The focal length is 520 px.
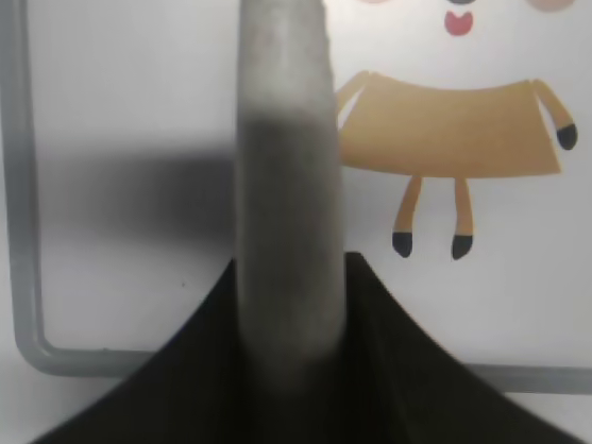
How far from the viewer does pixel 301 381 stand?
0.091 meters

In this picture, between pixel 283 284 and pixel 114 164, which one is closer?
pixel 283 284

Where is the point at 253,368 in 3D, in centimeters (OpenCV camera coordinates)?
(-0.7, 2.5, 9.3)

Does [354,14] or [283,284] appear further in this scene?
[354,14]

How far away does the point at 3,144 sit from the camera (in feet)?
0.469

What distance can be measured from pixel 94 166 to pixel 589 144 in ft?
0.428

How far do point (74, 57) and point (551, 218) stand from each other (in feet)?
0.433

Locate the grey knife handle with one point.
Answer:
(285,170)

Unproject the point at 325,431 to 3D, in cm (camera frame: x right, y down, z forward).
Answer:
(0.5, 3.6, 9.3)

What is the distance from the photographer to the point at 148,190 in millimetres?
142

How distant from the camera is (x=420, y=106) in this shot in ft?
0.437

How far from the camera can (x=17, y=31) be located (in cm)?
13.2

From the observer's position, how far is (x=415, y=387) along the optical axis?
0.070m

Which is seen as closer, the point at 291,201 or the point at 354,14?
the point at 291,201

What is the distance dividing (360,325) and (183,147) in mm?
73

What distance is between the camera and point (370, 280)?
0.107 metres

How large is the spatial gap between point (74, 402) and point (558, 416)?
0.484 feet

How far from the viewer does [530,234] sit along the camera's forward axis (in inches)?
5.59
